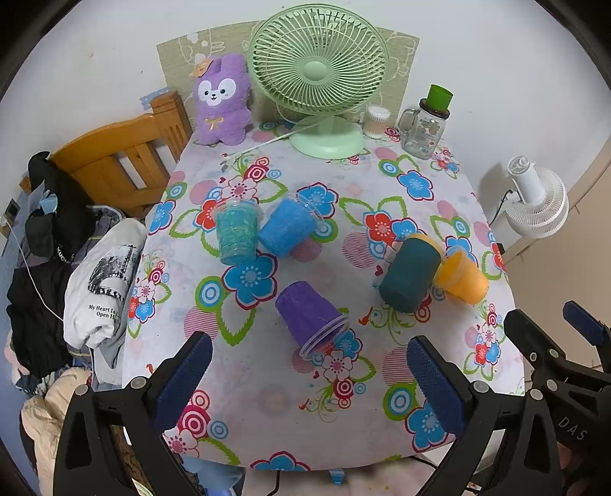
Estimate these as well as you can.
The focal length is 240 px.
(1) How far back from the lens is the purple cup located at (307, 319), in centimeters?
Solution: 25.6 cm
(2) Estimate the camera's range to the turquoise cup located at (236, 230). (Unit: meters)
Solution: 0.310 m
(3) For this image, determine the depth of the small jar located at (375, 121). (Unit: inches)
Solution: 18.2 in
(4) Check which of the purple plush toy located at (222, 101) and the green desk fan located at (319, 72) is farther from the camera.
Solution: The purple plush toy
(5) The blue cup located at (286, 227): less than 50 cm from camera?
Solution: Yes
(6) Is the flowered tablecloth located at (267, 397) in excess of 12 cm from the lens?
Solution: Yes
